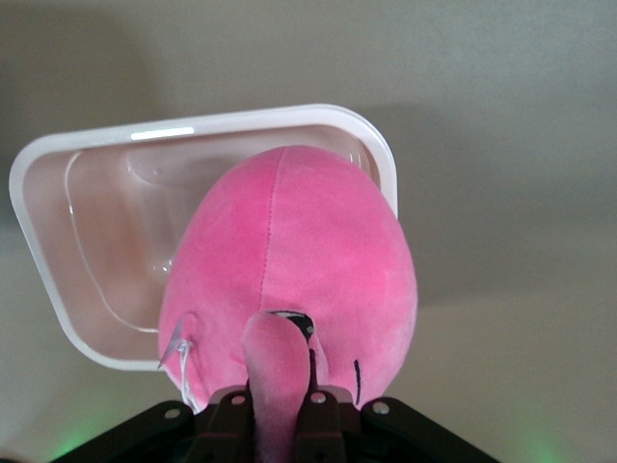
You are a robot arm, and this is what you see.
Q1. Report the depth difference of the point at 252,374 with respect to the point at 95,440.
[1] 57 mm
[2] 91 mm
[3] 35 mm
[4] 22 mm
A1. [4]

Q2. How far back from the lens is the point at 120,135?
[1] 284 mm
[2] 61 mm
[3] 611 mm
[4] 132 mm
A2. [1]

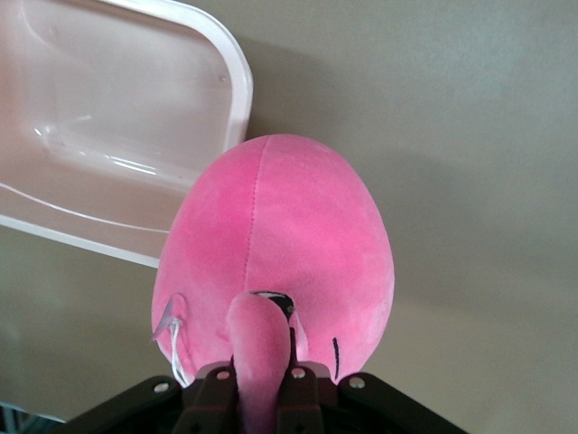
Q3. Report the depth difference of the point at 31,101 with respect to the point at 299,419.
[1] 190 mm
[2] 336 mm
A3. [2]

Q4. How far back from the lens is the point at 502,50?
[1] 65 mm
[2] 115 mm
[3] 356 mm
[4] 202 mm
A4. [3]

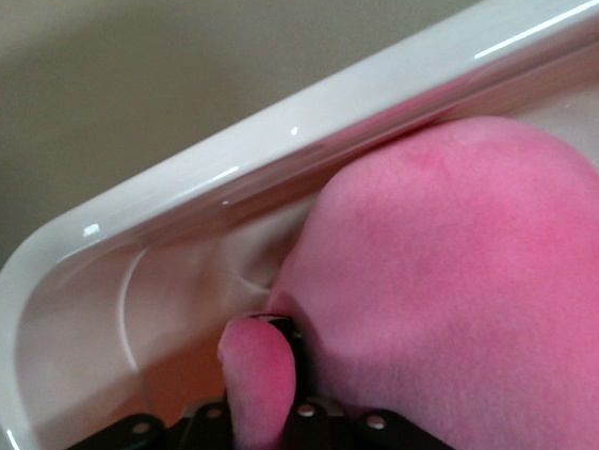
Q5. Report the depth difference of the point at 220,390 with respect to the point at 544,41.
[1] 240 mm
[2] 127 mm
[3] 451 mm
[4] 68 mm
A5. [2]

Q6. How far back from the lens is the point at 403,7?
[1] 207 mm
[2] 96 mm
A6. [1]

